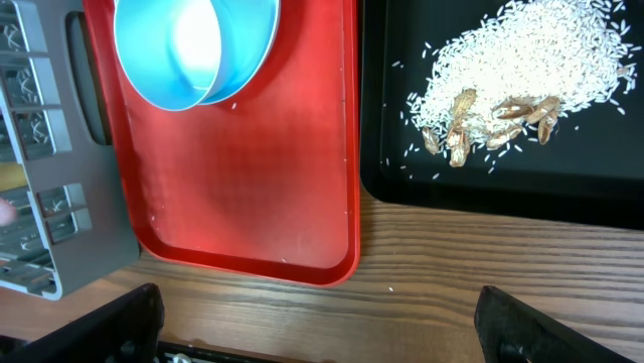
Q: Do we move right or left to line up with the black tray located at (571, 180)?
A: The side of the gripper that the black tray located at (571, 180) is on is the right.
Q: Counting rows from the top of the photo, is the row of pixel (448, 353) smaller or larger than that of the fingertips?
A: The row number is larger for pixel (448, 353).
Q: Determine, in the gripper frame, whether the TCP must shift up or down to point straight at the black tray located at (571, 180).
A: In the tool frame, pointing straight at the black tray located at (571, 180) requires the gripper to move down.
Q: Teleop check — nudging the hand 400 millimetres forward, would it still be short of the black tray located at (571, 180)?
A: No.
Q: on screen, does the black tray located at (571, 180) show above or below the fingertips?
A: In the picture, the black tray located at (571, 180) is above the fingertips.
